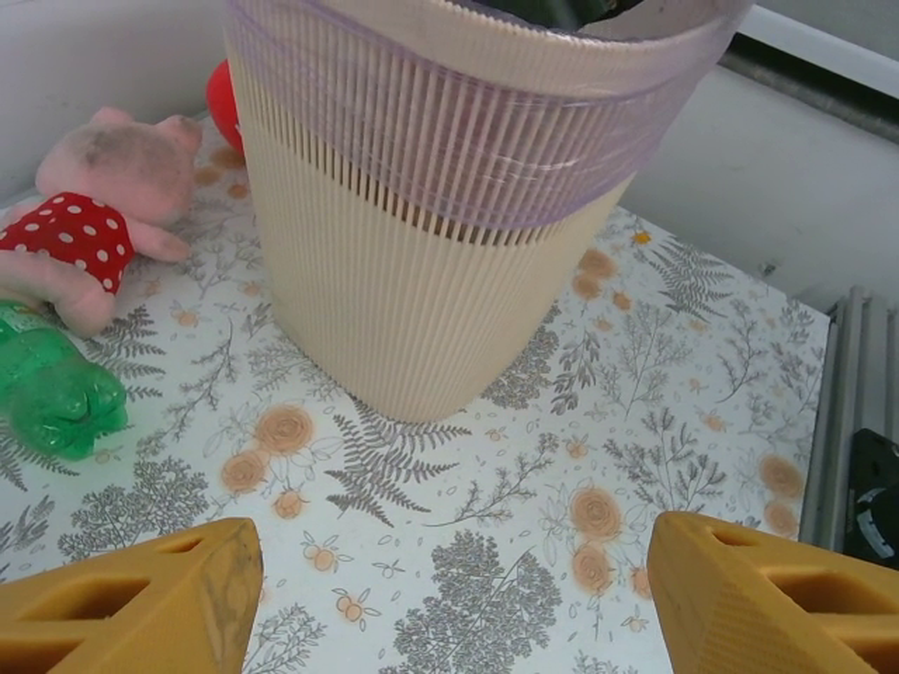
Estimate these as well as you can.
If x were measured rightward from the left edge, which of the bottle at (61, 400) and the image centre would have the higher x, the centre or the object?
the centre
If the gripper moves left in the camera's view, relative to the bottle at (61, 400) is it heading toward it or away from it?
toward it
Looking from the bottom of the picture upward, is the bottle at (61, 400) seen earlier than the pink plush at (117, 179)?
yes
Calling sorted(objects, key=lambda o: o.y) on pixel coordinates with y pointing down, which is first, the bottle at (61, 400) or the red dotted outfit at (76, 230)?
the red dotted outfit
Turning the photo 90 degrees so its right edge becomes the bottom, would the red dotted outfit at (76, 230) be above or below the gripper?
above
Which side of the image, left or right, is farther from the pink plush at (117, 179)?
right
